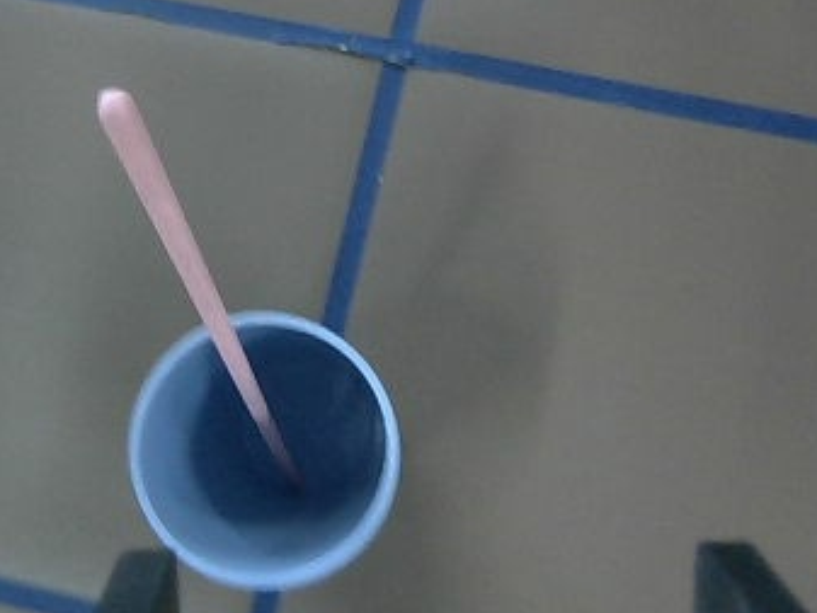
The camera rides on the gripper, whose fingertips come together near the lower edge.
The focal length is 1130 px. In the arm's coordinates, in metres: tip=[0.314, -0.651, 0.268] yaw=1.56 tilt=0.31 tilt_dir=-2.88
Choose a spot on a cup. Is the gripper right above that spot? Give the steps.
Cup: pixel (216, 500)
Spot straight below the gripper: (449, 474)
Error right in the image ≈ -0.078 m
Error up in the image ≈ -0.005 m
Image right, in the arm's axes = (cos(yaw), sin(yaw)) = (cos(1.56), sin(1.56)) = (0.011, 1.000)
Image up, in the arm's axes = (-sin(yaw), cos(yaw)) = (-1.000, 0.011)
Move = error right × image right + error up × image up = -0.078 × (0.011, 1.000) + (-0.005) × (-1.000, 0.011) = (0.004, -0.078) m
Target = tip + move = (0.314, -0.651) + (0.004, -0.078) = (0.318, -0.729) m
Length of the move = √(0.004² + (-0.078)²) = 0.078 m
Lined up (within 0.02 m)? 0.078 ≥ 0.02, so no
